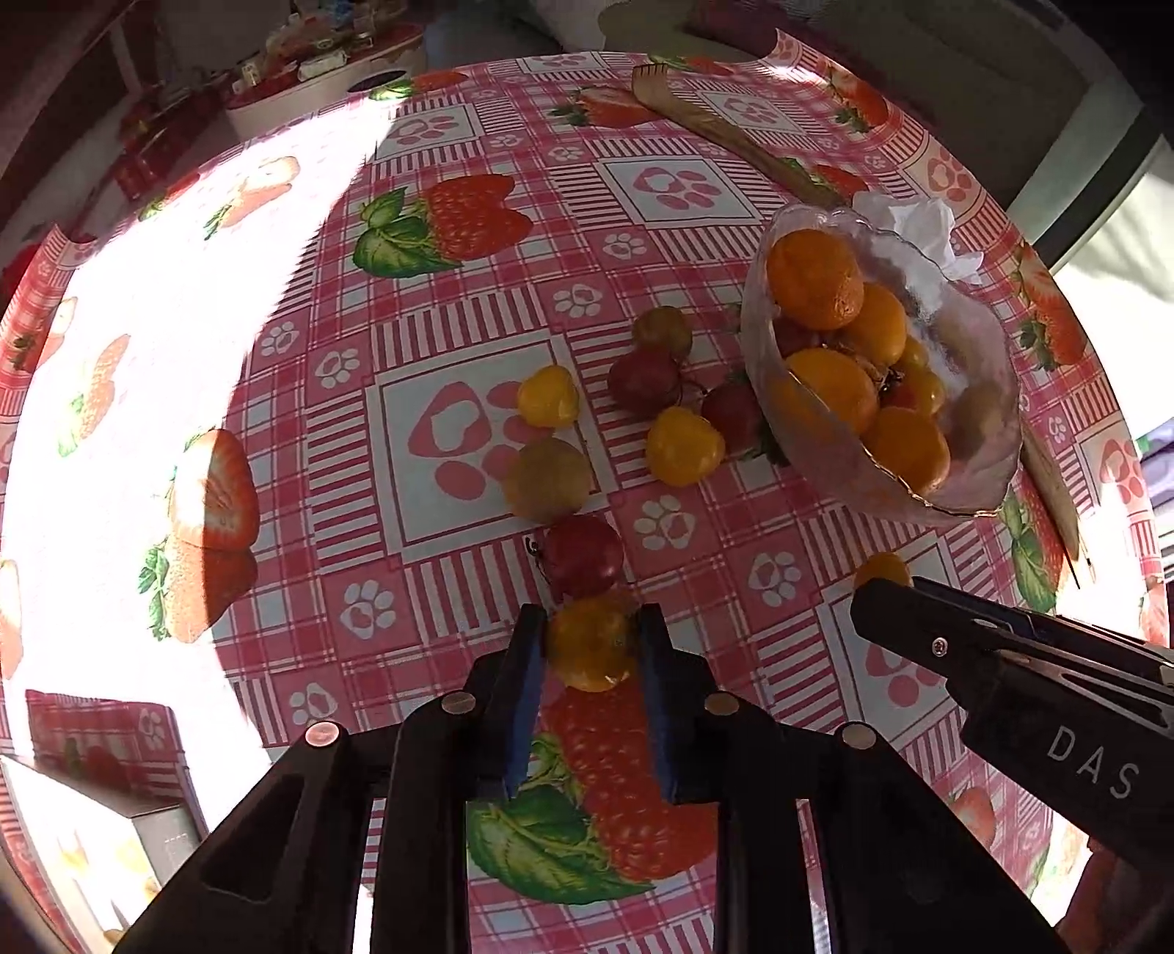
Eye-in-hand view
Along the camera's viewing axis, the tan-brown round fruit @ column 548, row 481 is twelve centimetres out.
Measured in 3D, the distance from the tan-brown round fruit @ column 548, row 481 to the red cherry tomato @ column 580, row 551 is two centimetres.
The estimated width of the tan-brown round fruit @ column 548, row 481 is two centimetres.
